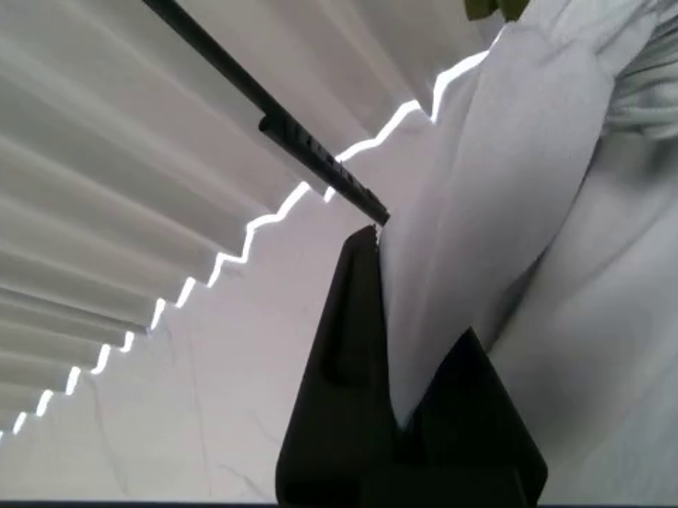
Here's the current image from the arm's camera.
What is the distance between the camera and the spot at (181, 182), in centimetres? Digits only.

140.8

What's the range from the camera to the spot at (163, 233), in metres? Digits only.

1.497

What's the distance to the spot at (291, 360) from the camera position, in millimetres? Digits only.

1362

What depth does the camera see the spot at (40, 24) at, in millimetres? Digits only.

953

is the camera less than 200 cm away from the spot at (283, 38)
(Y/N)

Y.

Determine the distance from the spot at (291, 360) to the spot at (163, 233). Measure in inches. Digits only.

23.4

